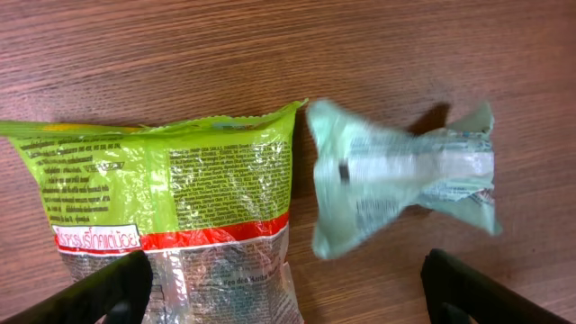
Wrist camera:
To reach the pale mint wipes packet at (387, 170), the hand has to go right.
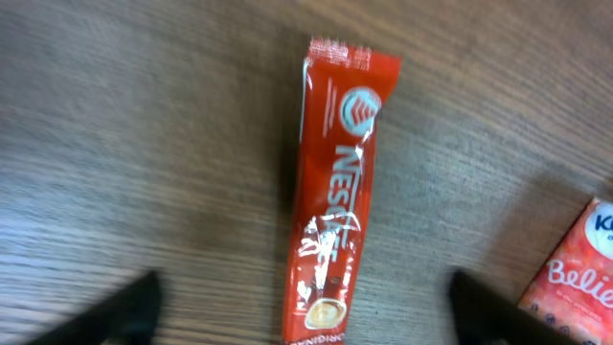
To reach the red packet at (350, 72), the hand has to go right.
